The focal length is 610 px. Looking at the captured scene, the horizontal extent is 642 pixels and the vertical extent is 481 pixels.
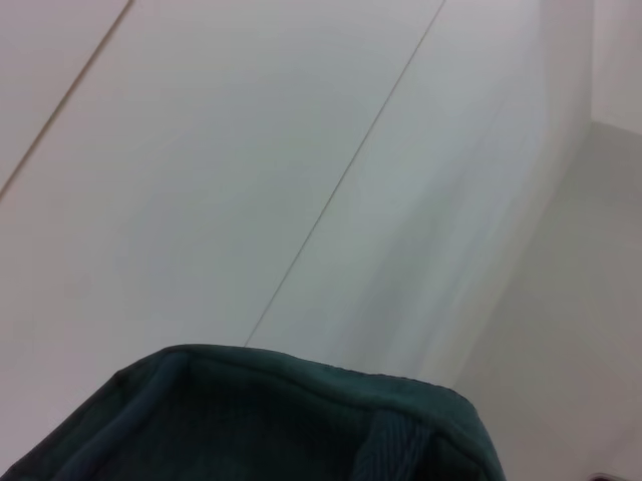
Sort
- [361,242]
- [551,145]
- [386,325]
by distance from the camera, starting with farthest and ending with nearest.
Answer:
1. [551,145]
2. [386,325]
3. [361,242]

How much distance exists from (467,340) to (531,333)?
0.208 meters

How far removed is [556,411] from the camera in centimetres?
164.2

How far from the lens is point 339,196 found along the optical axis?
0.774m

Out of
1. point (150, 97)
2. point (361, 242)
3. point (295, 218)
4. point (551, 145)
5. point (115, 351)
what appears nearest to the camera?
point (150, 97)

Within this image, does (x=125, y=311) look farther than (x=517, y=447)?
No

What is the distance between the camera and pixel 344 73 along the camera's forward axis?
2.215ft

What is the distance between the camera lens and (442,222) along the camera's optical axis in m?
1.118

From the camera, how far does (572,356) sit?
1666mm

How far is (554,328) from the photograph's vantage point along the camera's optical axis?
5.585 ft

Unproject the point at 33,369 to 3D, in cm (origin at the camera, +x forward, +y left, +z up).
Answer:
(49.4, 22.4, -10.1)

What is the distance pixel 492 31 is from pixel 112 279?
70.7 cm

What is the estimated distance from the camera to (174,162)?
1.721ft

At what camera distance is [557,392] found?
165.4 centimetres

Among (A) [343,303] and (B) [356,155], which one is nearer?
(B) [356,155]

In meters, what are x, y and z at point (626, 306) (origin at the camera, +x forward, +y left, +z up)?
(1.647, -0.833, -0.169)

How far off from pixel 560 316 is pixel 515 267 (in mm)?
178

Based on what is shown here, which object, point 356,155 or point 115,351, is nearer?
point 115,351

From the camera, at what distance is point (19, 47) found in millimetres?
385

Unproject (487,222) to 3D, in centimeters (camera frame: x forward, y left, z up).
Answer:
(133.6, -37.6, 4.4)

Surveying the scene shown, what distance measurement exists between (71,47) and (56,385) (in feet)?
0.916

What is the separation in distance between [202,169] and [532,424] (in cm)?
140.7

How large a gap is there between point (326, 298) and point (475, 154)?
0.444 meters
